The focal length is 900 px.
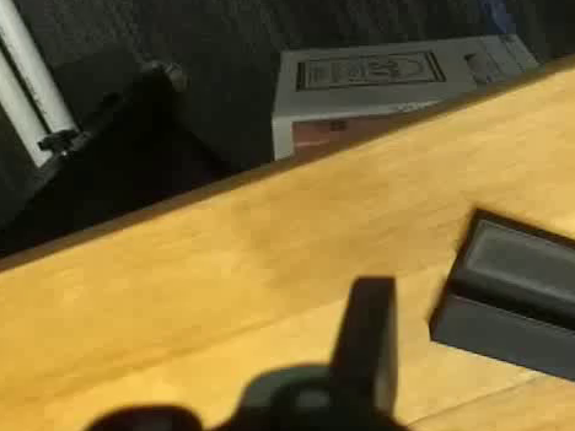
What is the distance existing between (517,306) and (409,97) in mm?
682

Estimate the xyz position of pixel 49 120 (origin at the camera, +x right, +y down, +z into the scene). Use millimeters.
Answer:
(-319, -132, 1332)

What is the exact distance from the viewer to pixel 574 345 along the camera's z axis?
1.361ft

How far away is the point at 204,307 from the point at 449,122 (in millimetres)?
141

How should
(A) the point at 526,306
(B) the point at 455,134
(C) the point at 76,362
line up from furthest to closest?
(C) the point at 76,362
(A) the point at 526,306
(B) the point at 455,134

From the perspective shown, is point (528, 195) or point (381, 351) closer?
point (381, 351)

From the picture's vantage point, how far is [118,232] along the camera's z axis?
41.9cm

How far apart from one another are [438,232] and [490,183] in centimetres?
3.3

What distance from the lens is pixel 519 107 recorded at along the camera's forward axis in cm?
38.0

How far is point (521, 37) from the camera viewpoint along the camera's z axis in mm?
1268

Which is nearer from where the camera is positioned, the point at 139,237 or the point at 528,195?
the point at 528,195

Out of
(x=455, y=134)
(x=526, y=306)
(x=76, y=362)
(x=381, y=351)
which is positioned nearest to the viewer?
(x=381, y=351)

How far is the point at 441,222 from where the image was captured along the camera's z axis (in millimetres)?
403

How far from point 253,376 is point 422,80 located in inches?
29.54

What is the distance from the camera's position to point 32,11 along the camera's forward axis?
1.32 meters

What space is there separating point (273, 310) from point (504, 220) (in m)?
0.11

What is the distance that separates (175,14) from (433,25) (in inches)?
14.17

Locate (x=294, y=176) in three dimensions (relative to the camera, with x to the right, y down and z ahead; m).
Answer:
(0.004, -0.017, 0.403)

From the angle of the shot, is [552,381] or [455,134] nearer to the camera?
[455,134]

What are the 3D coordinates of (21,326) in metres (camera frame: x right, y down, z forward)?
(-0.116, 0.049, 0.439)

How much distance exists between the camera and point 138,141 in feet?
3.66

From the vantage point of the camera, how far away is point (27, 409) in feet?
1.49

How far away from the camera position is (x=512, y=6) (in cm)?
125.3
